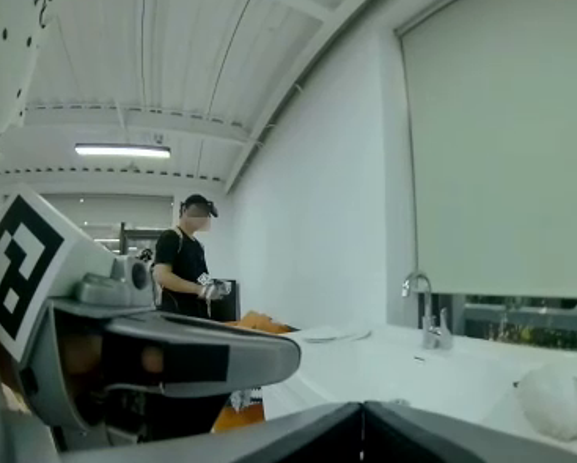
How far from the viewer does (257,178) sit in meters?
3.043

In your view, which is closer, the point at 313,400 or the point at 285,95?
the point at 313,400

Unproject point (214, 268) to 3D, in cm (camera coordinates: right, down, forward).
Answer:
(-133.7, 62.7, 437.1)

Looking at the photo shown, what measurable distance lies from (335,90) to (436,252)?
125.7 centimetres

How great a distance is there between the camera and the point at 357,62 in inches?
52.12

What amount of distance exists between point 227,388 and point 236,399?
1203 millimetres

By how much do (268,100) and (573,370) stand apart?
3028mm

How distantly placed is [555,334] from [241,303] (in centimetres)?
348.1

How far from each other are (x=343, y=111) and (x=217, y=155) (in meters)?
2.781

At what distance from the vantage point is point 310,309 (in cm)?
149.9

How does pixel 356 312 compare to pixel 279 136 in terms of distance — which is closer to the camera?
pixel 356 312

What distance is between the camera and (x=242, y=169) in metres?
3.971

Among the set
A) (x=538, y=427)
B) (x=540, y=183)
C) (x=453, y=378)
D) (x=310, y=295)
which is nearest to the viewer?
(x=538, y=427)

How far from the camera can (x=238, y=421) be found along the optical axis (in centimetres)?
103.8

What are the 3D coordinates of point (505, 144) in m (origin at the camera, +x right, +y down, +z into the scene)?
(0.755, -0.374, 0.635)

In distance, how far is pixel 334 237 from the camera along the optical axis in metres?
1.317

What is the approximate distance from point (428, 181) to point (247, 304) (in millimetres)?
2685

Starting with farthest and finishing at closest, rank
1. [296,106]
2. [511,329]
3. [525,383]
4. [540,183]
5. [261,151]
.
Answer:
1. [261,151]
2. [296,106]
3. [511,329]
4. [540,183]
5. [525,383]

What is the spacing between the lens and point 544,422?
136 mm

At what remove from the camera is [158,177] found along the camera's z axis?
4.358m

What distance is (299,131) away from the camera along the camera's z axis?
6.495 ft

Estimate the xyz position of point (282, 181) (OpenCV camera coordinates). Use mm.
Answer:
(-62, -438, 2187)

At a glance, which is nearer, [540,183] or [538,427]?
[538,427]
